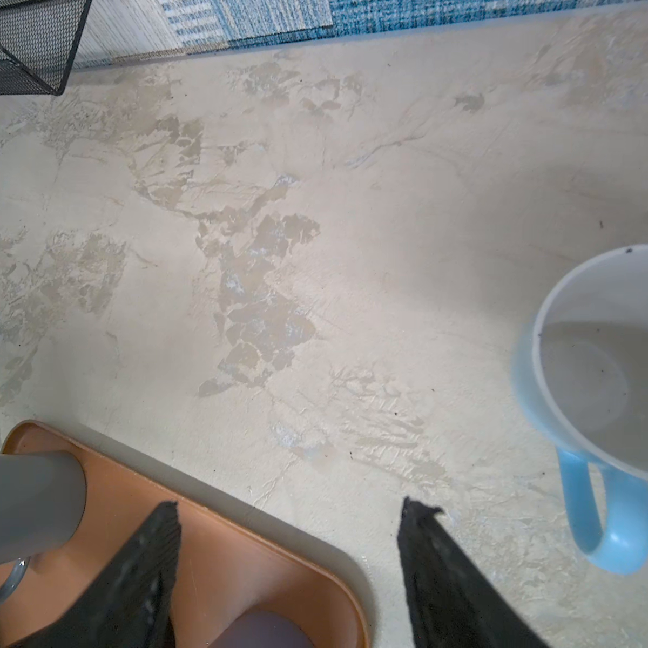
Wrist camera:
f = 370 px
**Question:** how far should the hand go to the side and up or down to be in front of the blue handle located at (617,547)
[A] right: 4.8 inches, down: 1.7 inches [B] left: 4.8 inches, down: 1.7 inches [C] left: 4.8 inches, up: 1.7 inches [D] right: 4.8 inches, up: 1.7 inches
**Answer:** A

